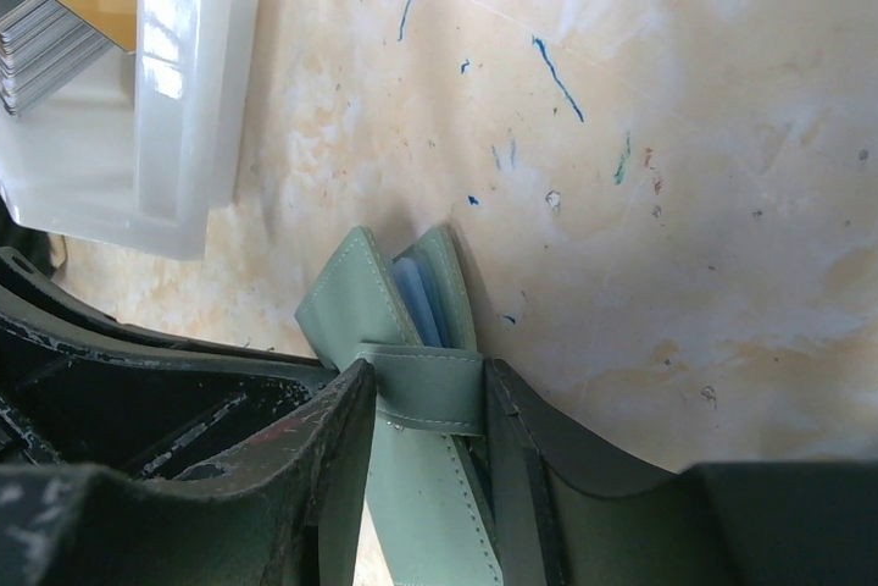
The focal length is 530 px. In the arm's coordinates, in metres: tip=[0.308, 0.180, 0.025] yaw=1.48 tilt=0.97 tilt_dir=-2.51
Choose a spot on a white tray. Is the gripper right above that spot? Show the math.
White tray: at (112, 164)
Spot straight below the gripper: (431, 369)
Offset right in the picture ≈ -0.180 m
Offset up in the picture ≈ 0.062 m
Picture right, in the arm's axes = (cos(yaw), sin(yaw)) = (cos(1.48), sin(1.48)) = (0.091, 0.996)
Picture up, in the arm's axes = (-sin(yaw), cos(yaw)) = (-0.996, 0.091)
Move = offset right × picture right + offset up × picture up = -0.180 × (0.091, 0.996) + 0.062 × (-0.996, 0.091) = (-0.078, -0.174) m
New position = tip + move = (0.308, 0.180) + (-0.078, -0.174) = (0.230, 0.006) m
Length of the move = √((-0.078)² + (-0.174)²) = 0.191 m
Lined up (within 0.02 m)? 0.191 ≥ 0.02, so no
